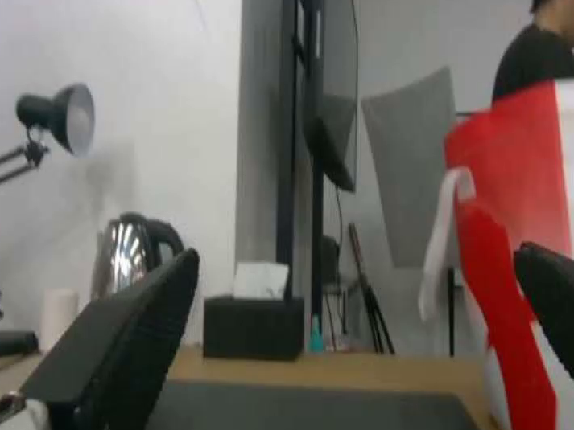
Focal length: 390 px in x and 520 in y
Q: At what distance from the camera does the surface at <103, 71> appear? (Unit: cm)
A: Roughly 106.9 cm from the viewpoint.
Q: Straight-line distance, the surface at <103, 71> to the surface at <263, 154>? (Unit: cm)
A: My estimate is 44.1 cm.
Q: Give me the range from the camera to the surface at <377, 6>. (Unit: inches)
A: About 126.9 in from the camera.
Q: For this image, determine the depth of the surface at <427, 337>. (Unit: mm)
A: Roughly 2934 mm from the viewpoint.
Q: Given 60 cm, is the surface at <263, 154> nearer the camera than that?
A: No.
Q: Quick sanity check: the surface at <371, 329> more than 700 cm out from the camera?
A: No.
